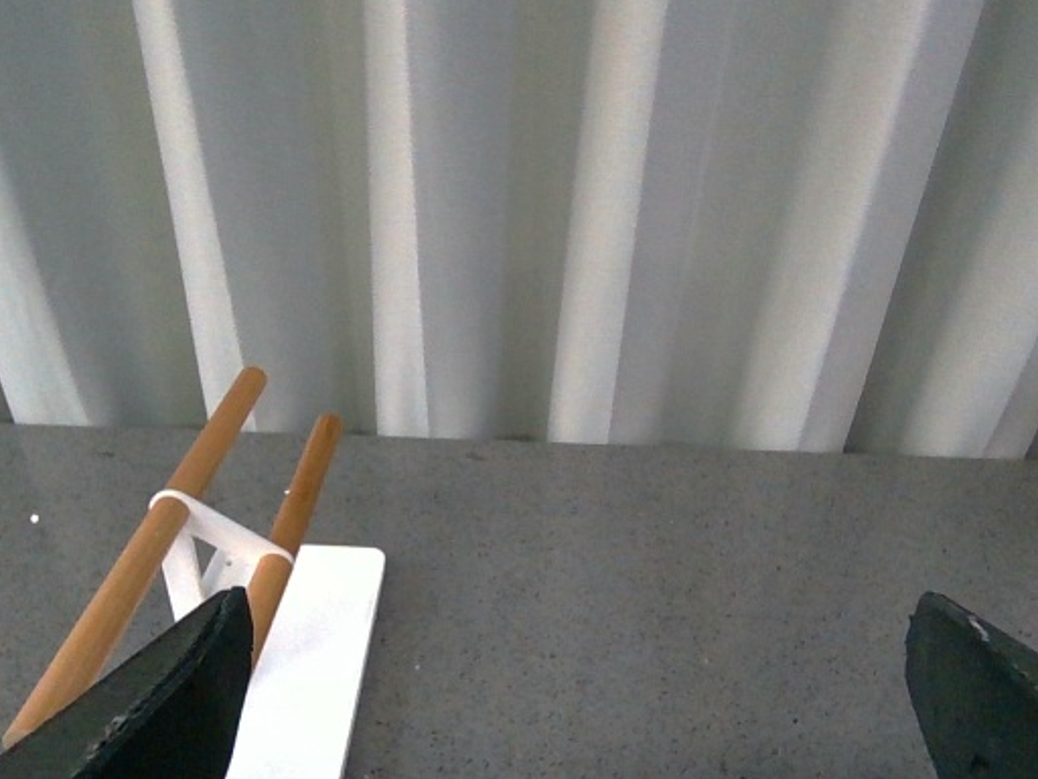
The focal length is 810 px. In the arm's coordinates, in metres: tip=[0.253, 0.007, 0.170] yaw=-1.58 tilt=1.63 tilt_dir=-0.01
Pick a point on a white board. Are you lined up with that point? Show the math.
White board: pixel (299, 749)
Where the gripper would land, going straight down: below the picture
Offset right in the picture ≈ -0.098 m
Offset up in the picture ≈ 0.205 m
Picture right, in the arm's axes = (cos(yaw), sin(yaw)) = (cos(-1.58), sin(-1.58)) = (-0.009, -1.000)
Picture up, in the arm's axes = (-sin(yaw), cos(yaw)) = (1.000, -0.009)
Move = offset right × picture right + offset up × picture up = -0.098 × (-0.009, -1.000) + 0.205 × (1.000, -0.009) = (0.206, 0.096) m
Goal = tip + move = (0.253, 0.007) + (0.206, 0.096) = (0.459, 0.103) m
Length of the move = √(0.206² + 0.096²) = 0.227 m
Lined up (within 0.02 m)? 0.227 ≥ 0.02, so no
